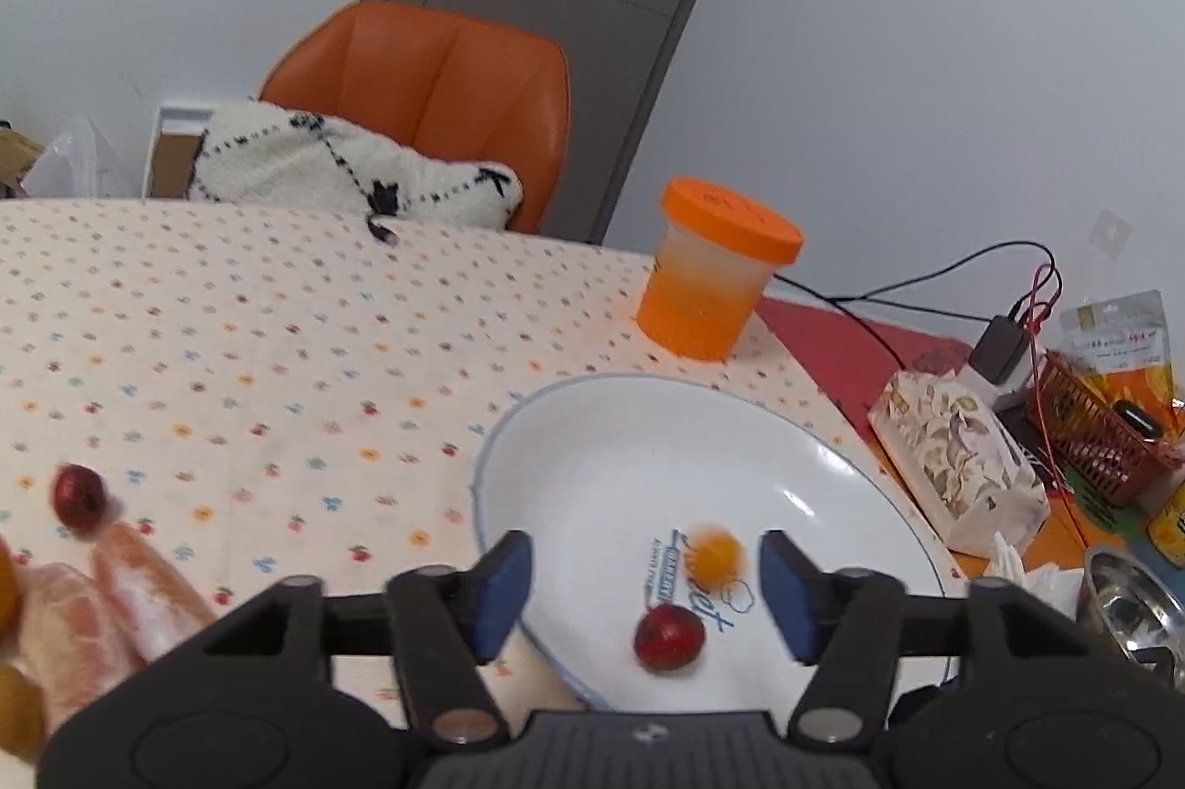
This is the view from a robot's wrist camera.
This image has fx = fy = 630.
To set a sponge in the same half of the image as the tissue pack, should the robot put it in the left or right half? right
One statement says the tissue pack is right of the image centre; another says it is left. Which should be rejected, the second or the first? the second
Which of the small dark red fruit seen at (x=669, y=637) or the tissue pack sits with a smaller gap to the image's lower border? the small dark red fruit
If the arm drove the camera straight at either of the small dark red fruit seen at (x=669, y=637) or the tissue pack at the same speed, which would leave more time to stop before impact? the tissue pack
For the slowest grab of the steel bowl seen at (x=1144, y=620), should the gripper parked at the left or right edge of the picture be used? left
